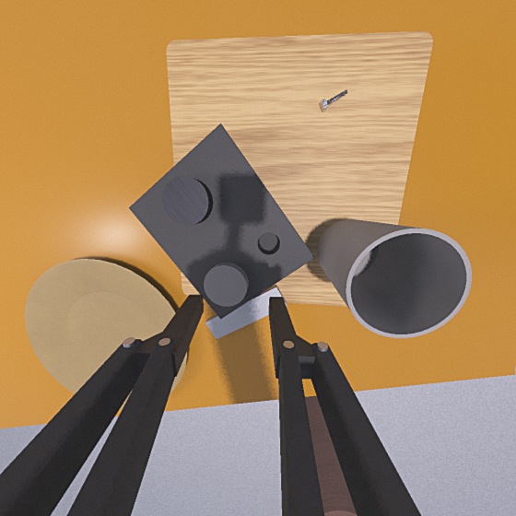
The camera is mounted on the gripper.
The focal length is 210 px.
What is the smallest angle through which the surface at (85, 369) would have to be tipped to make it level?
18°
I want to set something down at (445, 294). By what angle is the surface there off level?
90°
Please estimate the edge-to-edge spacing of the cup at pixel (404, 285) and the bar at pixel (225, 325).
6.1 cm
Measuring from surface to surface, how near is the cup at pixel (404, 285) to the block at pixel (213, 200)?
0.8 cm
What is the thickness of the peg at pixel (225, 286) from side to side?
4.7 cm
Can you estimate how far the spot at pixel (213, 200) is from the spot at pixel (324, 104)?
15.2 cm
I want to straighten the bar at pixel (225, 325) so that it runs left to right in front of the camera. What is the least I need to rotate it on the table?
30°
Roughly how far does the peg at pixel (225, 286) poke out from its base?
1.3 cm
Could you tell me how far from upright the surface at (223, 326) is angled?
90°
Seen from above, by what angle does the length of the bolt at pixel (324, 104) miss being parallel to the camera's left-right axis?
26°
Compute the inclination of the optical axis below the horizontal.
75°
